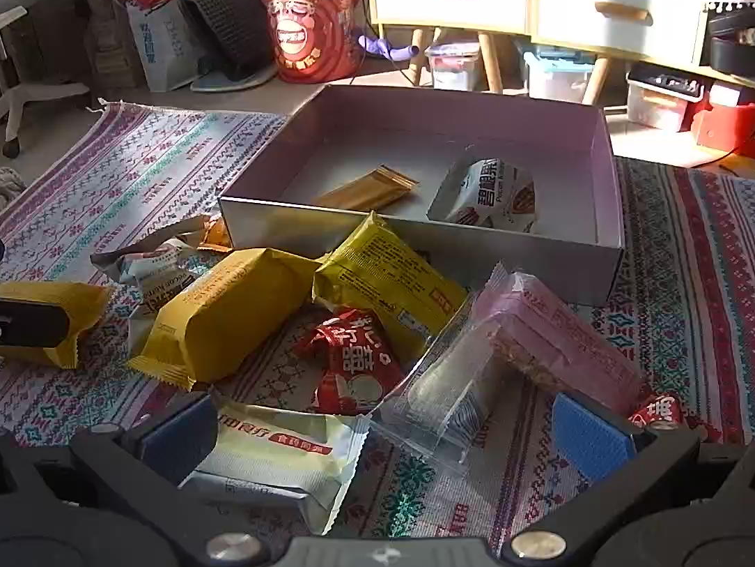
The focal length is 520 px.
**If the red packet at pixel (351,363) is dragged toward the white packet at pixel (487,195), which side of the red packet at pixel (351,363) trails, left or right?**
left

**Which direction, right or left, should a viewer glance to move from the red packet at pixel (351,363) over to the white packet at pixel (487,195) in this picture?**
right

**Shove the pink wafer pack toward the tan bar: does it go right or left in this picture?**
left

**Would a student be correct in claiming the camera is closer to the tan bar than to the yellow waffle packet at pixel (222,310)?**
no

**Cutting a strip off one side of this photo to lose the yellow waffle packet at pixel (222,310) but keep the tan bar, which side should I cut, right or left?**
left

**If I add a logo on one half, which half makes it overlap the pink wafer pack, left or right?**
right

